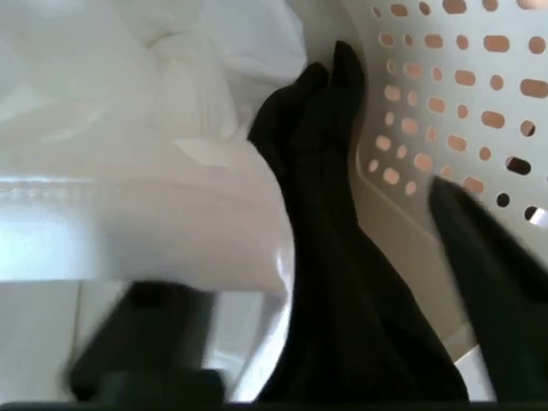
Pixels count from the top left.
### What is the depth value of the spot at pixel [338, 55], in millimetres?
Depth: 411 millimetres.

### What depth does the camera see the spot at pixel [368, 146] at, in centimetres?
Somewhere near 46.1 centimetres.

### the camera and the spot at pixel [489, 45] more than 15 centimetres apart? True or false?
True.

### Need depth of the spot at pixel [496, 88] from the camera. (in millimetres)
It's about 315 millimetres away.

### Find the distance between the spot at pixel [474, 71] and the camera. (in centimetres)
32.9 centimetres from the camera.

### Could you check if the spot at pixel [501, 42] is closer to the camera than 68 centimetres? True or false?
True.

